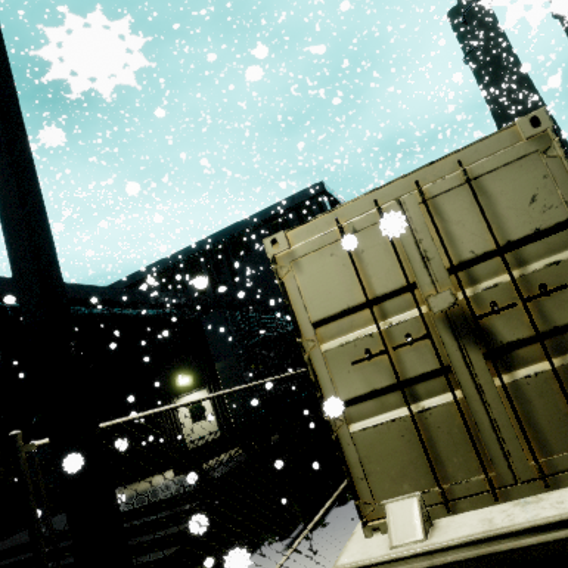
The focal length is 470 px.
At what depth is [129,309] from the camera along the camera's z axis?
24.7 meters

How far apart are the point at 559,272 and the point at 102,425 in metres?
3.37

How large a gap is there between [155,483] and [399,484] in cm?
1350

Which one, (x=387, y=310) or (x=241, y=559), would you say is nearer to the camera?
(x=241, y=559)

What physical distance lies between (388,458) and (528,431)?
1.09m

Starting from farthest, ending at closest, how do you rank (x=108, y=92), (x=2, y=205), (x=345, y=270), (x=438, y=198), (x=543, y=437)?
(x=345, y=270) → (x=438, y=198) → (x=543, y=437) → (x=2, y=205) → (x=108, y=92)

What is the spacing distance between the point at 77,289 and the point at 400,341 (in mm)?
21424

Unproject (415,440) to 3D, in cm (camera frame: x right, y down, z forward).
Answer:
(106, 125, 375)

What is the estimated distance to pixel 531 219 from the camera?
3.52 meters

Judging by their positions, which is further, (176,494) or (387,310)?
(176,494)

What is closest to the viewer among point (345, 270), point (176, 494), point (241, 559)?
point (241, 559)

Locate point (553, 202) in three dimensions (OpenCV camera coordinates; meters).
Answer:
(2.05, -0.62, 3.47)

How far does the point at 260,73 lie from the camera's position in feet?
10.7

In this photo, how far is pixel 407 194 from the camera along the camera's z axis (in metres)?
3.90

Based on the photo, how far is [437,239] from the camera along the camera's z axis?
3787 millimetres

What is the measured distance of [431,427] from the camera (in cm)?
370

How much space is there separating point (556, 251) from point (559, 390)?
103cm

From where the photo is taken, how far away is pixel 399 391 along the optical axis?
3851 mm

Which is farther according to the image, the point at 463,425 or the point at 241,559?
the point at 463,425

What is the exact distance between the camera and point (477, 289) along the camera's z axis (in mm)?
3651

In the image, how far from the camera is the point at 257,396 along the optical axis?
1779 cm

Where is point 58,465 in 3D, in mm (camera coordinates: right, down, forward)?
(-1152, 930, 2501)

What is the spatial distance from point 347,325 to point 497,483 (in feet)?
5.44
